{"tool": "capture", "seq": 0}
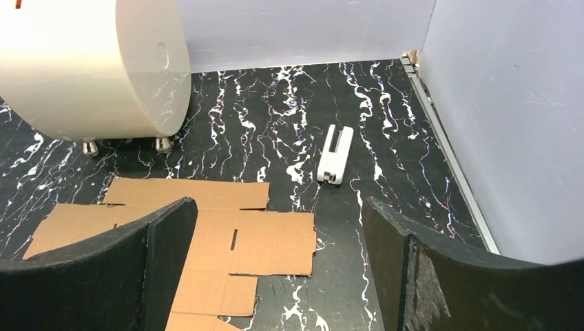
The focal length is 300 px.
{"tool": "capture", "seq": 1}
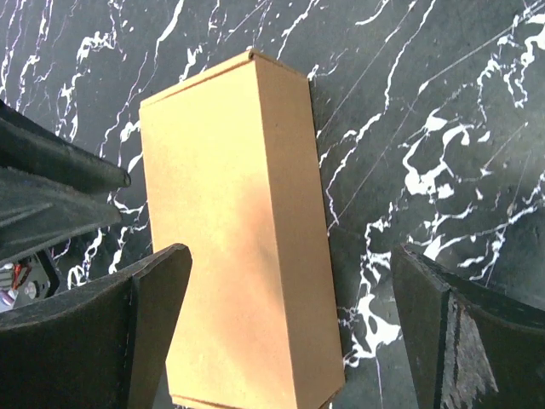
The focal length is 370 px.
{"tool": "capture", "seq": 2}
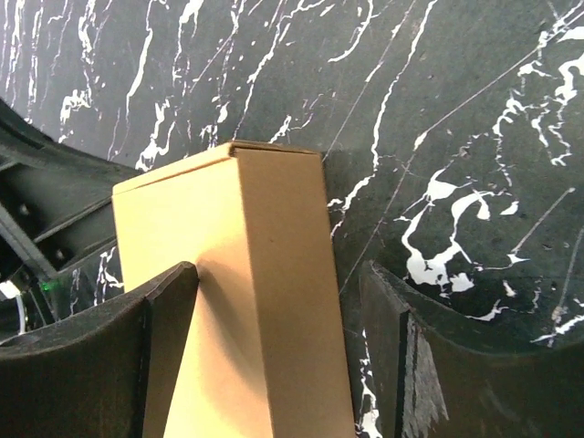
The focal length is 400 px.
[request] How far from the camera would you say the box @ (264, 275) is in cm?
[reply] The box @ (264, 275) lies at roughly 13.9 centimeters from the camera.
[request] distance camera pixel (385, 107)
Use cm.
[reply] The camera's distance to pixel (385, 107) comes out to 15.3 centimeters.
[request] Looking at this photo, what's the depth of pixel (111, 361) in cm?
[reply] The scene depth at pixel (111, 361) is 8.0 centimeters.
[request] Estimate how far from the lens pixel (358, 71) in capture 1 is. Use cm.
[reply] Pixel (358, 71) in capture 1 lies at roughly 20.0 centimeters from the camera.
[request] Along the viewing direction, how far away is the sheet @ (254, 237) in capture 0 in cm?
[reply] The sheet @ (254, 237) in capture 0 has a depth from the camera of 39.9 centimeters.
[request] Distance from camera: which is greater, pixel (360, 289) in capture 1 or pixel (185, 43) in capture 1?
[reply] Out of pixel (360, 289) in capture 1 and pixel (185, 43) in capture 1, the one further from the camera is pixel (185, 43) in capture 1.
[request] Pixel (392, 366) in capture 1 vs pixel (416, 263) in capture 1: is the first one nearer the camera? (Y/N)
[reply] N
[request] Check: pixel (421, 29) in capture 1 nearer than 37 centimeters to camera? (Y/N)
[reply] Y
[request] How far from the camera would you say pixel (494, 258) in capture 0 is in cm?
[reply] The photo places pixel (494, 258) in capture 0 at a depth of 7.1 centimeters.
